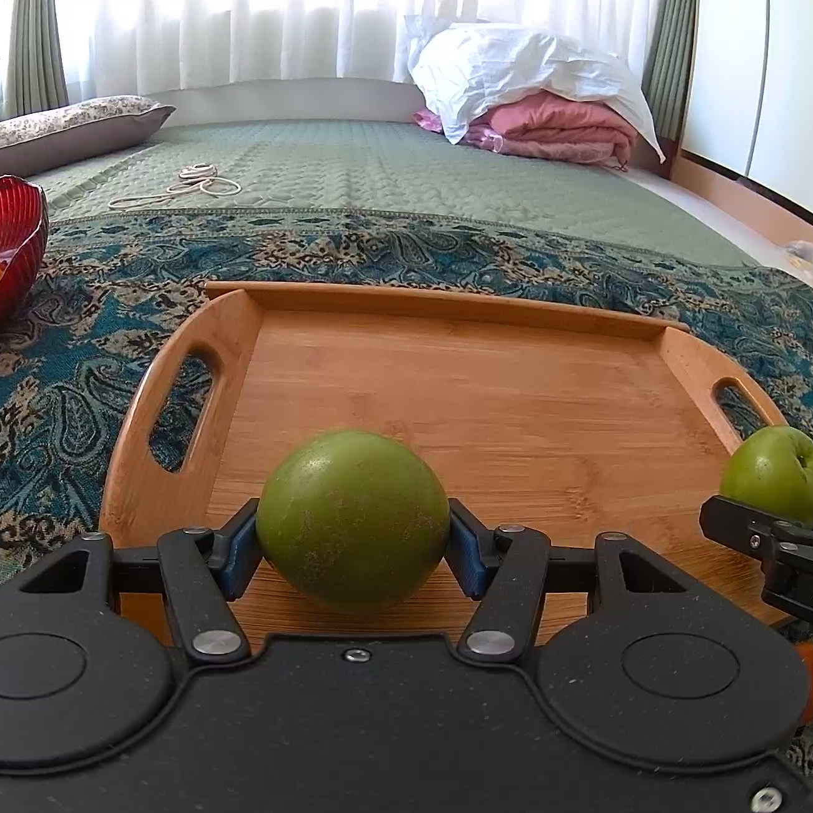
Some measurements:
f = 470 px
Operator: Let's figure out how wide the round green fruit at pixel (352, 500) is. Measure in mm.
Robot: 51 mm
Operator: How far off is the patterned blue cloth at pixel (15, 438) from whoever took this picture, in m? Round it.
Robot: 0.21 m
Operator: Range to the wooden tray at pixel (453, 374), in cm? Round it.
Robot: 26 cm
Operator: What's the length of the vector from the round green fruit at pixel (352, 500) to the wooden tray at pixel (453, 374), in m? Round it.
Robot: 0.17 m
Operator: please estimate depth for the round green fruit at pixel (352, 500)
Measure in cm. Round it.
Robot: 11 cm
